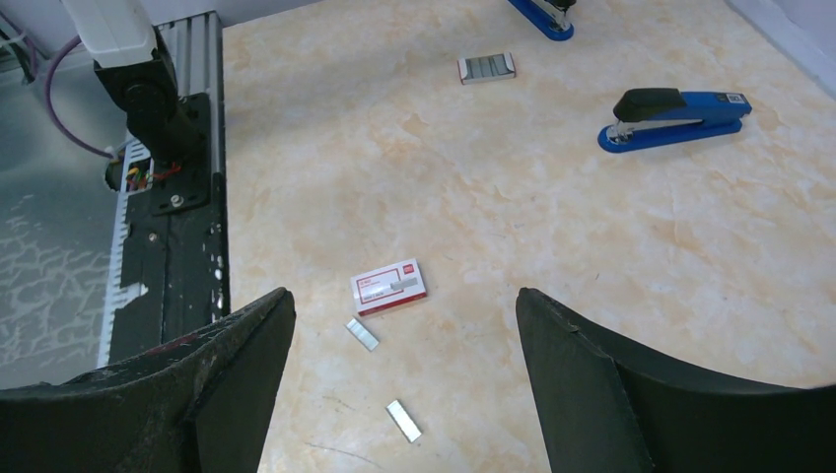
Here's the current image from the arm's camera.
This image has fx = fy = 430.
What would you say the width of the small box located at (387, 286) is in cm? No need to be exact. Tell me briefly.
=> About 4 cm.
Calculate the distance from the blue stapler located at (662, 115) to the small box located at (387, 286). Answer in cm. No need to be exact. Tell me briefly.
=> Best guess: 33 cm.
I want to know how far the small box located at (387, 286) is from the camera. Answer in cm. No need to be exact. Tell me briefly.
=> That's 42 cm.
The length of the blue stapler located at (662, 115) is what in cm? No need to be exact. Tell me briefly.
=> Estimated 14 cm.
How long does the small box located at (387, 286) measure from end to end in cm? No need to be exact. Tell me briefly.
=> About 7 cm, I think.
